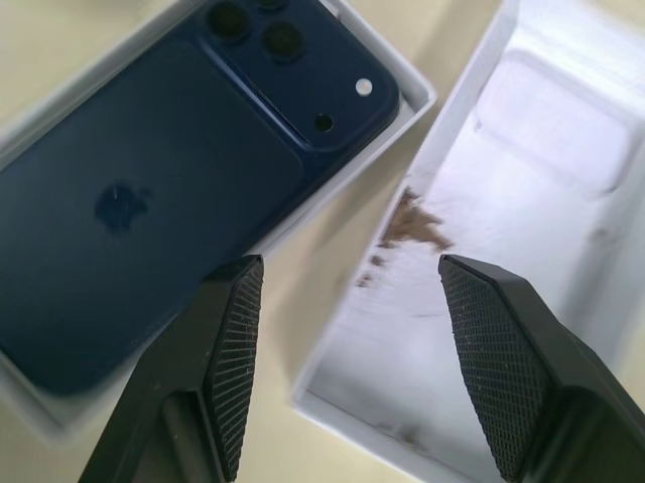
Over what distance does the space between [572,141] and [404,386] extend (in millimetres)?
160

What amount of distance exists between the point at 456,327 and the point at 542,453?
0.120ft

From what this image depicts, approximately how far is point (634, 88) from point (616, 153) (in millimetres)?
39

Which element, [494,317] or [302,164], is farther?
[302,164]

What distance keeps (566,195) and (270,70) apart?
16.3cm

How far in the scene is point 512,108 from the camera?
0.702 feet

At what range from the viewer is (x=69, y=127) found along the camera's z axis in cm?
15.5

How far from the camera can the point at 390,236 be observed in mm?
190

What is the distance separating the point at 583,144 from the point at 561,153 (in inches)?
0.53

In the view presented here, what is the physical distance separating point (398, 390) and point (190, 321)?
5.50 inches

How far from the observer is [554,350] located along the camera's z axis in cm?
6.2

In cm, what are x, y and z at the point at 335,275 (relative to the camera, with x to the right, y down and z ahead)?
(0.8, 1.6, 18.6)

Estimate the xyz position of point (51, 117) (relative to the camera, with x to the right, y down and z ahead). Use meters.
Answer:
(-0.106, -0.050, 0.158)

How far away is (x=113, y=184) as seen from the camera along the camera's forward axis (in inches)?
6.04

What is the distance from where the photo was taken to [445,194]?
0.659 ft

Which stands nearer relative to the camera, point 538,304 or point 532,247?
point 538,304

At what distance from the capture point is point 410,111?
0.588ft

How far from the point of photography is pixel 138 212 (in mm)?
152

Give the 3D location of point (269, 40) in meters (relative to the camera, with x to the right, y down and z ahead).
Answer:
(-0.020, -0.084, 0.165)

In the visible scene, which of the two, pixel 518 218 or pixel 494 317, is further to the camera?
pixel 518 218

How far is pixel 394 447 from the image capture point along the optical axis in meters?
0.172
